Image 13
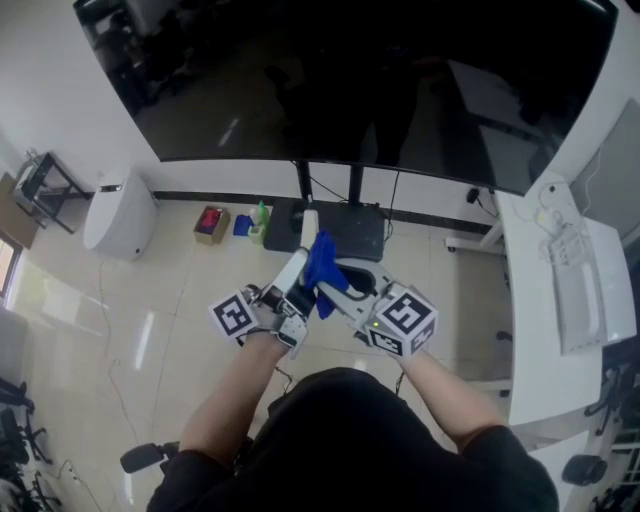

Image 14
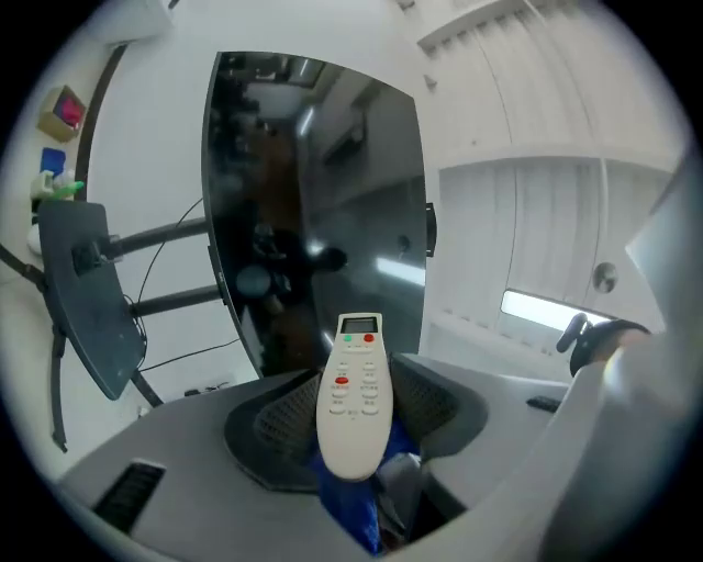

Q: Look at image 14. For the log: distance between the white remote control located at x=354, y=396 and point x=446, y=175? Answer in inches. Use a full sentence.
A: The distance of the white remote control located at x=354, y=396 from point x=446, y=175 is about 78.7 in.
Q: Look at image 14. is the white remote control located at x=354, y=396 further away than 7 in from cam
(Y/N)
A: N
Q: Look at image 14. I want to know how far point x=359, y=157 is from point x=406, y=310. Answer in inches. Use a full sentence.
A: A string stretched from point x=359, y=157 to point x=406, y=310 would measure 23.0 in.
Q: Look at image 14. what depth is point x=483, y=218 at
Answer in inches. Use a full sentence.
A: The distance from the camera to point x=483, y=218 is 49.3 in.
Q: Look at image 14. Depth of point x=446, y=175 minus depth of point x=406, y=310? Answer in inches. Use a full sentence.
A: Point x=446, y=175 sits deeper in the scene than point x=406, y=310, by 29.0 in.
